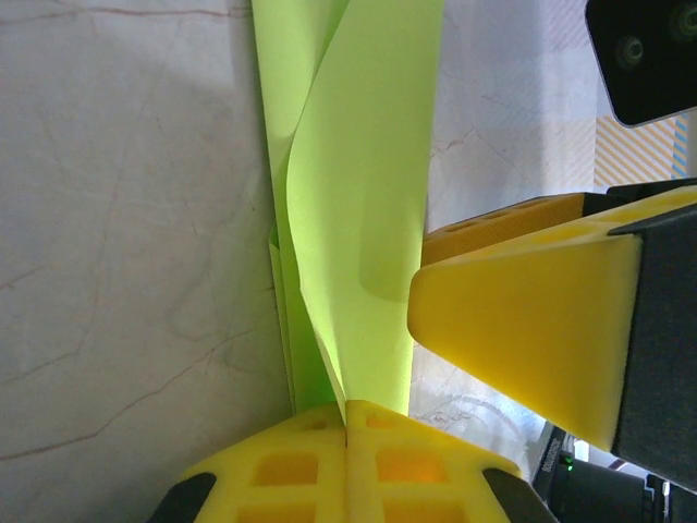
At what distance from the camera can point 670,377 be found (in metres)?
0.06

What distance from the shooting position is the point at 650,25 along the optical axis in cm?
11.7

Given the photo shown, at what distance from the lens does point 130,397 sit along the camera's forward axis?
0.06 metres

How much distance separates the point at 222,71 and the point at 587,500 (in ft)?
1.27

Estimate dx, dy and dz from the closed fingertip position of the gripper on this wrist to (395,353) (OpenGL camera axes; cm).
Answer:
(1.3, 1.2, -1.8)

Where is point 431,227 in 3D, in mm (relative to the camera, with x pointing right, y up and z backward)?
(29, 12, -141)

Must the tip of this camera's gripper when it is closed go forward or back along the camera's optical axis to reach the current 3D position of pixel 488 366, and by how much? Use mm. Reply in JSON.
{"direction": "back", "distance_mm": 17}

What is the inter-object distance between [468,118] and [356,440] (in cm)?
13.2

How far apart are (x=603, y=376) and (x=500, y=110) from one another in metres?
0.16

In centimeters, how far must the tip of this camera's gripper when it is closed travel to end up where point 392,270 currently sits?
3.8

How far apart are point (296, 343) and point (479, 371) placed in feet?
0.12

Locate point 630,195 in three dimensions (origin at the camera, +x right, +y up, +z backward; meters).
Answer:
(0.085, 0.020, -0.126)

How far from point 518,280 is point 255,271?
0.153ft

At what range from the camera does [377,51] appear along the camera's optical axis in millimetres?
98

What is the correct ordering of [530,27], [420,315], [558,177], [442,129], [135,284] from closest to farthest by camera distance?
1. [135,284]
2. [420,315]
3. [442,129]
4. [530,27]
5. [558,177]

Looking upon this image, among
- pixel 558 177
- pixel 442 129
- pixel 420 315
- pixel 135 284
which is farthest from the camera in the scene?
pixel 558 177

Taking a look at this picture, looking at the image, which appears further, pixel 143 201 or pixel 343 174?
pixel 343 174

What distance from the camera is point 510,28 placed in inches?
7.75

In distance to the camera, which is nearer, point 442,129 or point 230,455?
point 230,455

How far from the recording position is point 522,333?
72 millimetres

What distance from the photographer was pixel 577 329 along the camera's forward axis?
0.07m

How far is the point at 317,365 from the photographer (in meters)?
0.09

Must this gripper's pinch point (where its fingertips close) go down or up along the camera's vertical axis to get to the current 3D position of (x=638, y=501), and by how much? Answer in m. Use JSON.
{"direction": "down", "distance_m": 0.140}

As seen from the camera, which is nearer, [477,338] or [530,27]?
[477,338]

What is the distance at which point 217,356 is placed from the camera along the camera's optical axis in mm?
74

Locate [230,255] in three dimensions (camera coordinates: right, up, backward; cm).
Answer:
(-2.0, 0.1, -7.5)

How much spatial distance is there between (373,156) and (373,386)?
55 mm
